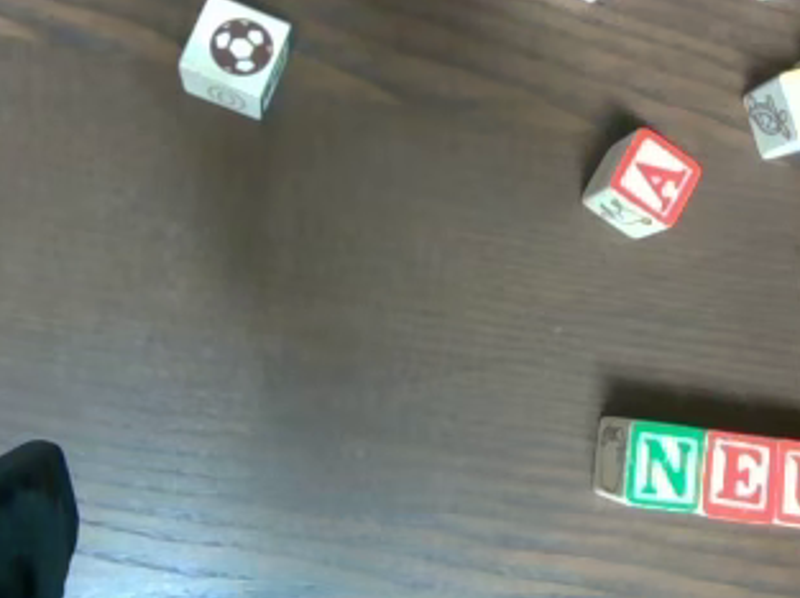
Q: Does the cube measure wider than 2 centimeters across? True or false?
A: True.
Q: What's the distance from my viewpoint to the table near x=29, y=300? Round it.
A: Somewhere near 29 centimeters.
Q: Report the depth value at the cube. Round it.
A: The cube sits about 32 centimeters away.
